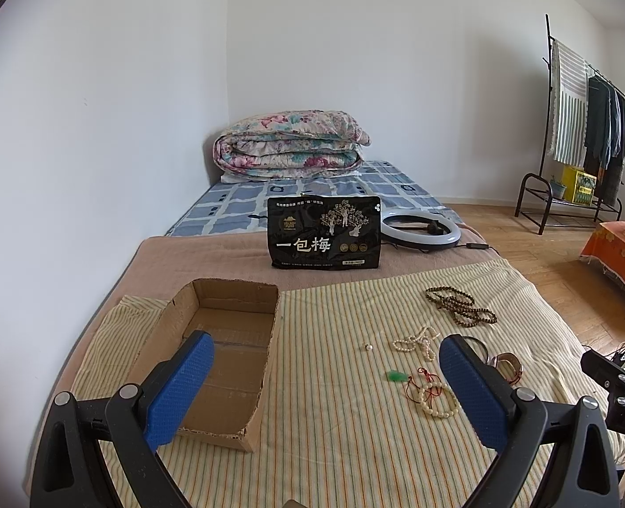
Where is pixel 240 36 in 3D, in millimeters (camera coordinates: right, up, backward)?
(-470, 1357, -1261)

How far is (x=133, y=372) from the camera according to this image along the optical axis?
0.271m

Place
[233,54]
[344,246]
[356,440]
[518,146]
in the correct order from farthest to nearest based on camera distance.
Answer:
1. [518,146]
2. [233,54]
3. [344,246]
4. [356,440]

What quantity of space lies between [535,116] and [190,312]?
2.603 m

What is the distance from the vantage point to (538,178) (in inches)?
53.72

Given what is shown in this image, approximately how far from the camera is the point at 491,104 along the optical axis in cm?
147.1

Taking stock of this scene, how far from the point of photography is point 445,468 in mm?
211

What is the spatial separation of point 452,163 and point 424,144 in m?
0.278

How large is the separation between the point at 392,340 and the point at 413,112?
1.665 metres

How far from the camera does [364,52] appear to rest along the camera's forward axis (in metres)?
1.354

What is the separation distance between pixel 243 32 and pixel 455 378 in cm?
191.1

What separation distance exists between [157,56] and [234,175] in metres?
0.700

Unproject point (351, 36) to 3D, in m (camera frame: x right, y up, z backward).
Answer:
(0.224, 1.363, -1.297)

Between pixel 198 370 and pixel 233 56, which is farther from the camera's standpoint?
pixel 233 56

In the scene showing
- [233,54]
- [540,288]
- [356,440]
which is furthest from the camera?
[233,54]

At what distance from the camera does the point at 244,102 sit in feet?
4.878

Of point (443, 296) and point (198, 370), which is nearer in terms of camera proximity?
point (198, 370)

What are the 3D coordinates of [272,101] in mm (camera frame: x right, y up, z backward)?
(-257, 945, -1499)

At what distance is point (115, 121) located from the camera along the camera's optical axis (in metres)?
0.493

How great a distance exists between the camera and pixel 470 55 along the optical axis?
1.302m

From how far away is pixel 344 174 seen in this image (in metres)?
1.306

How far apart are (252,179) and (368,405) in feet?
3.775

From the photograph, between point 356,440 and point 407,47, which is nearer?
point 356,440
